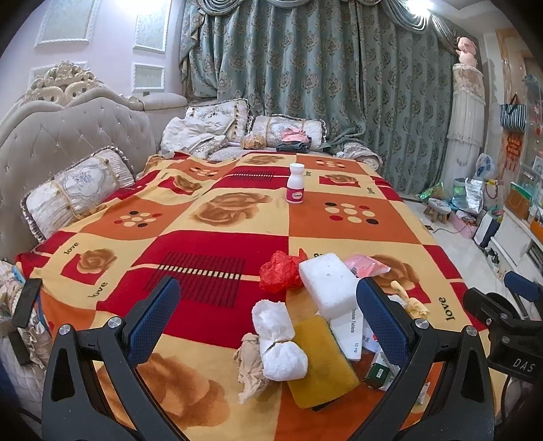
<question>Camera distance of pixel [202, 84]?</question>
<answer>~177.3 centimeters</answer>
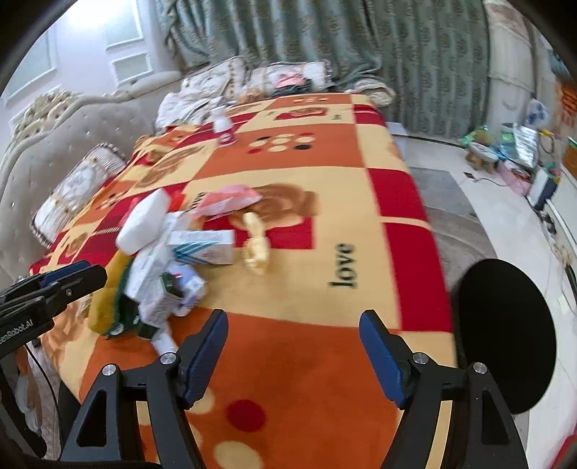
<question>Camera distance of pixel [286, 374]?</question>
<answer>~15.6 centimeters</answer>
